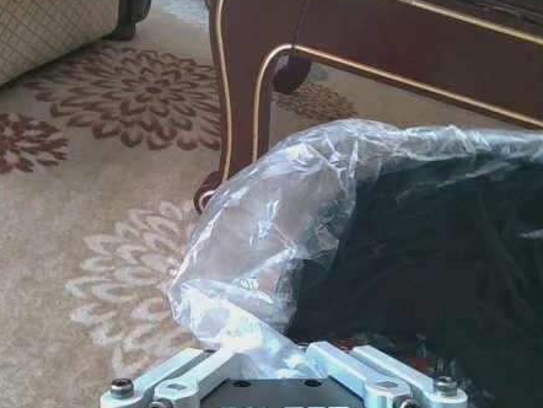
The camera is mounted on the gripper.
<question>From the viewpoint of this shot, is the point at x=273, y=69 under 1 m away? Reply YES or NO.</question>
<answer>YES</answer>
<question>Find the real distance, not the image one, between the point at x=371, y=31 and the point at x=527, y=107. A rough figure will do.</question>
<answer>0.22 m</answer>
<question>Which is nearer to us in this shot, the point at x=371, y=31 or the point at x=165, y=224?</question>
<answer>the point at x=371, y=31</answer>
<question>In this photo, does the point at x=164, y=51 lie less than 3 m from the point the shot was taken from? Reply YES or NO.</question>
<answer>YES</answer>
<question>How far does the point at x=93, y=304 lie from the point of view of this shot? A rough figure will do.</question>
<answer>0.60 m</answer>
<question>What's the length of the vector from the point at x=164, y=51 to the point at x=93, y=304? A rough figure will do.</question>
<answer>1.01 m</answer>
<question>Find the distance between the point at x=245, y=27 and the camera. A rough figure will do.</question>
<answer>0.65 m</answer>
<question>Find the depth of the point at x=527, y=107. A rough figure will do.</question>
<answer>0.64 m</answer>
